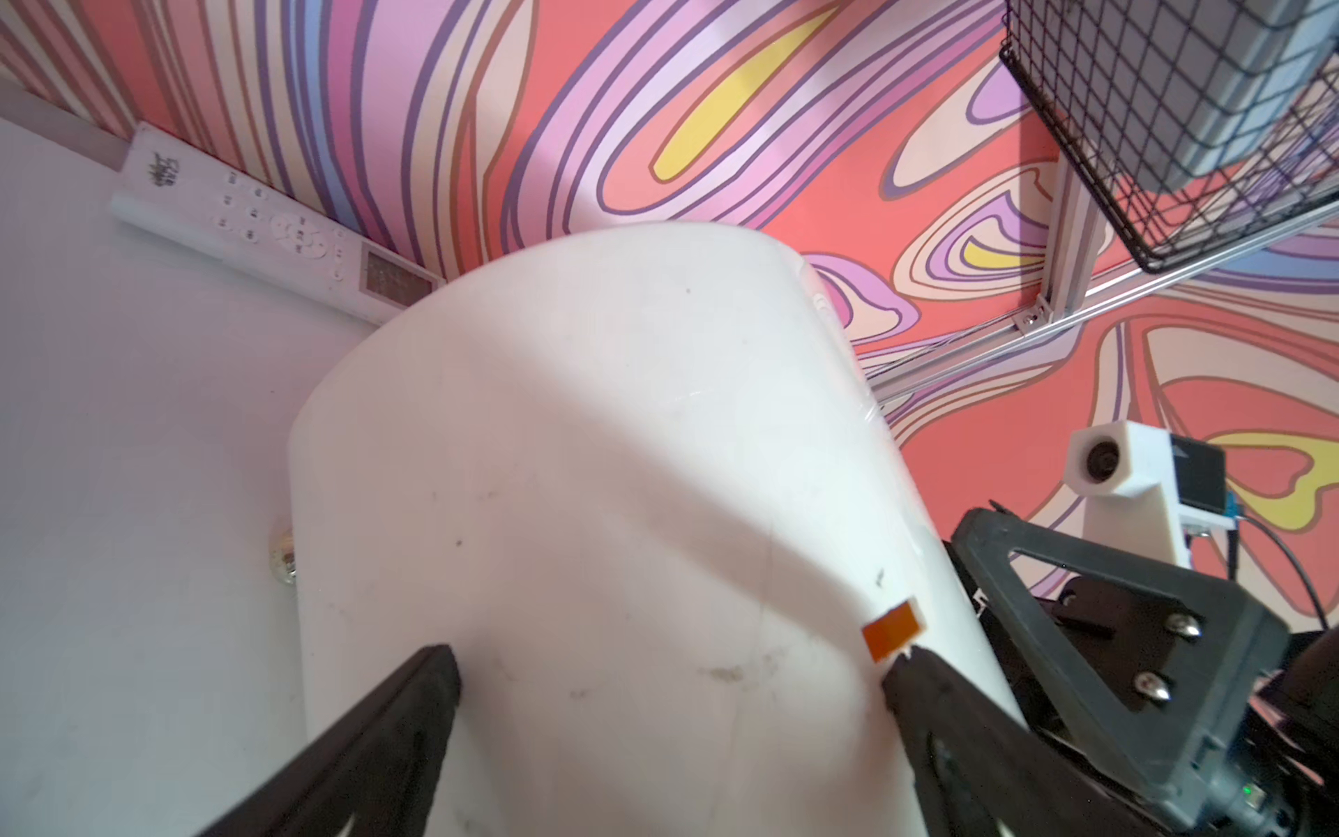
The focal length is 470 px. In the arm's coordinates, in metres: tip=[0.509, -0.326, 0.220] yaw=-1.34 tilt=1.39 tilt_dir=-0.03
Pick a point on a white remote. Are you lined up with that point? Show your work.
White remote: pixel (183, 196)
Going straight down, the gripper lands at: (237, 787)
Gap right in the picture ≈ -0.144 m
Gap up in the picture ≈ 0.191 m
Picture right, in the arm's axes = (cos(yaw), sin(yaw)) = (cos(-1.34), sin(-1.34)) = (0.229, -0.973)
Picture up, in the arm's axes = (-sin(yaw), cos(yaw)) = (0.973, 0.229)
Move = gap right · picture right + gap up · picture up = -0.144 · (0.229, -0.973) + 0.191 · (0.973, 0.229) = (0.153, 0.184) m
Goal = tip + move = (0.509, -0.326) + (0.153, 0.184) = (0.662, -0.142) m
Distance to move = √(0.153² + 0.184²) = 0.239 m
Lined up (within 0.02 m)? 0.239 ≥ 0.02, so no
